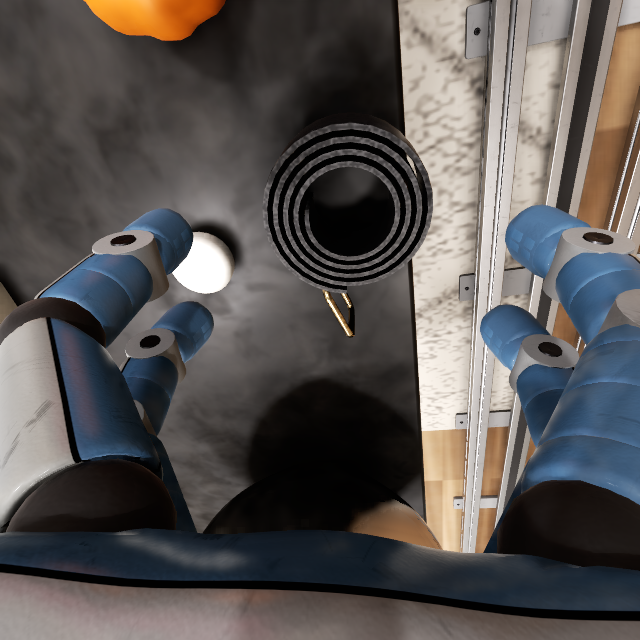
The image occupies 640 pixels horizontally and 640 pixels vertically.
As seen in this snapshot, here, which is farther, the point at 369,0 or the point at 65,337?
the point at 369,0

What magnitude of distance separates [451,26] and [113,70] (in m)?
0.51

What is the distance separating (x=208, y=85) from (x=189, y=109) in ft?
0.05

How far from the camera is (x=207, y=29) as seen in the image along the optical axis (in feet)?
0.58

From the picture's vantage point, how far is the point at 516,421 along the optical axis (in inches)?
37.19

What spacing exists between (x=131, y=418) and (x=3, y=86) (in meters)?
0.24

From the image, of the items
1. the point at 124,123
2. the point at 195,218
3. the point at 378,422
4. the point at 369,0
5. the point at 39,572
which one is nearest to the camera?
the point at 39,572

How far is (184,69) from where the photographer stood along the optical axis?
187mm

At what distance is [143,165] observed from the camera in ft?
0.71

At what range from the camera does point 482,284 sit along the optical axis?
707 mm

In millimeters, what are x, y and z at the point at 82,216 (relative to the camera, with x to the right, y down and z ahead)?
(-150, -65, 238)

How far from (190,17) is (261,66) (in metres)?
0.04

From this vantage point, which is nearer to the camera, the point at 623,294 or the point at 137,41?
the point at 623,294

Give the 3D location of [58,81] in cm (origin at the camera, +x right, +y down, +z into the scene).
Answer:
(-13.5, -12.3, 19.4)

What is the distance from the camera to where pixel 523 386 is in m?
0.11

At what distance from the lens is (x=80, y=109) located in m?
0.20

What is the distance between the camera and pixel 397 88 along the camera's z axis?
18.6cm

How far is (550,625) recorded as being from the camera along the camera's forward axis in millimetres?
29

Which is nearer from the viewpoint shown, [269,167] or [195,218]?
[269,167]

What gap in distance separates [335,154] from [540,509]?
0.16 m

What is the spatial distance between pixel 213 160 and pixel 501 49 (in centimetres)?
49.5

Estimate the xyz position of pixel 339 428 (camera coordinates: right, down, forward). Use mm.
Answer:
(18, 99, 344)

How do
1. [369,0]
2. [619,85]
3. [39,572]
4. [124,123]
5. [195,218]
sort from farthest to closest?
[619,85] → [195,218] → [124,123] → [369,0] → [39,572]
